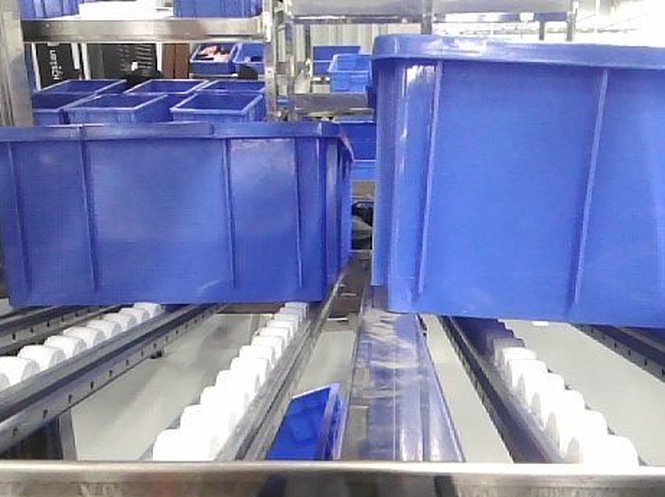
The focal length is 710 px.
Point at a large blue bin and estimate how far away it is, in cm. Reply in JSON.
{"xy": [596, 186], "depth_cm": 45.0}
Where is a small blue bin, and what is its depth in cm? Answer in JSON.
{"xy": [162, 215], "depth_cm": 68.1}
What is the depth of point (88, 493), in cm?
20.0
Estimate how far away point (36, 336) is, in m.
0.712
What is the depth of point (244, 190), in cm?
67.1
